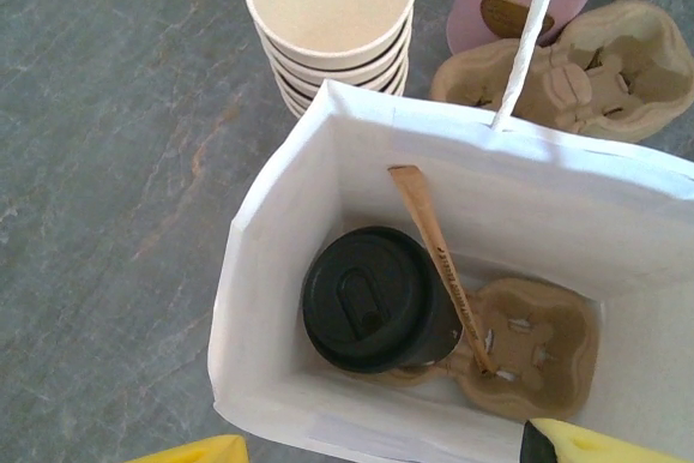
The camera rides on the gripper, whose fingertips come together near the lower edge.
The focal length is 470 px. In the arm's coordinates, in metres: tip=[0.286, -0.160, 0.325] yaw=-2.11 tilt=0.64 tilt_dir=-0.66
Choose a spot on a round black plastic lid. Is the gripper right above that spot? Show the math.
Round black plastic lid: pixel (366, 289)
Going straight down, the gripper lands at: (358, 383)
Error right in the picture ≈ 0.003 m
Error up in the picture ≈ 0.057 m
Picture right, in the arm's axes = (cos(yaw), sin(yaw)) = (cos(-2.11), sin(-2.11)) = (-0.513, -0.858)
Picture up, in the arm's axes = (-sin(yaw), cos(yaw)) = (0.858, -0.513)
Move = error right * picture right + error up * picture up = 0.003 * (-0.513, -0.858) + 0.057 * (0.858, -0.513) = (0.047, -0.032) m
Target = tip + move = (0.286, -0.160) + (0.047, -0.032) = (0.333, -0.192) m
Distance to move = sqrt(0.047^2 + (-0.032)^2) = 0.057 m
Lined up (within 0.02 m)? 0.057 >= 0.02, so no
